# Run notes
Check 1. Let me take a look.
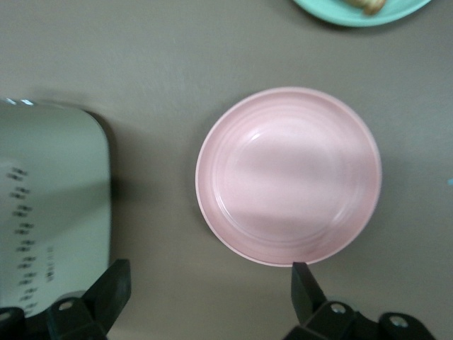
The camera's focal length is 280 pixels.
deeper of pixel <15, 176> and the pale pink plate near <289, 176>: pale pink plate near <289, 176>
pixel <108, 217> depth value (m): 0.321
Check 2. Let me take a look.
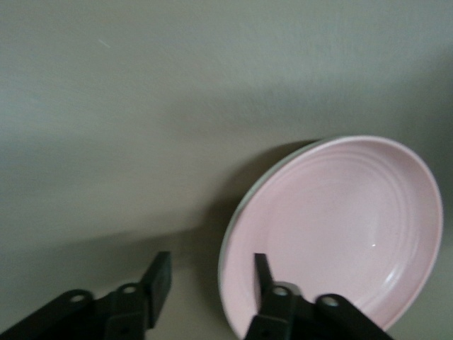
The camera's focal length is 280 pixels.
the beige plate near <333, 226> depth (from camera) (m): 0.231
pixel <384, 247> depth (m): 0.247
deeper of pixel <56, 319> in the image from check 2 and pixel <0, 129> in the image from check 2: pixel <0, 129> in the image from check 2
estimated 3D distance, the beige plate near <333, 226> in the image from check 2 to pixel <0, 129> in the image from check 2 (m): 0.248
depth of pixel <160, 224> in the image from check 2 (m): 0.206
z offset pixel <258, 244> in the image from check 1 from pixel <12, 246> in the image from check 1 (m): 0.145
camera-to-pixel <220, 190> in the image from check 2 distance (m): 0.211
